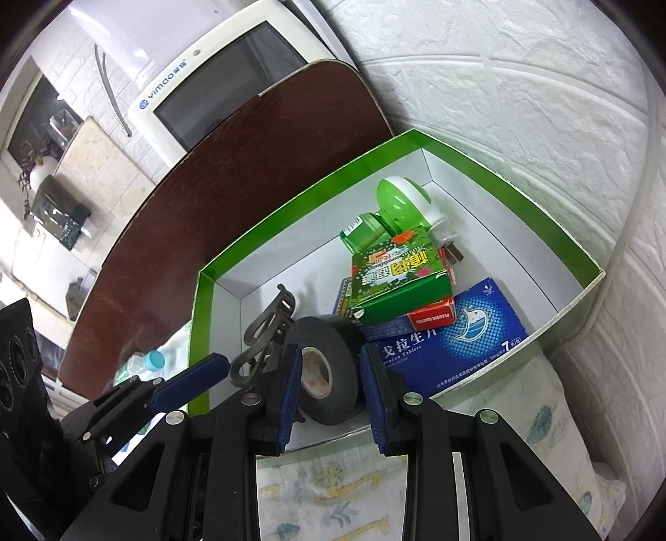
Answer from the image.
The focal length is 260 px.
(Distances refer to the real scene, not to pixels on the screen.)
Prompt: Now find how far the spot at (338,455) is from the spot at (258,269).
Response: approximately 0.204 m

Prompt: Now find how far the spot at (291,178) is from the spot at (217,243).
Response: approximately 0.104 m

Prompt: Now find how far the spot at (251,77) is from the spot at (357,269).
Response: approximately 0.223 m

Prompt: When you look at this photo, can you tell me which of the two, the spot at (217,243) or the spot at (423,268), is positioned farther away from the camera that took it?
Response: the spot at (217,243)

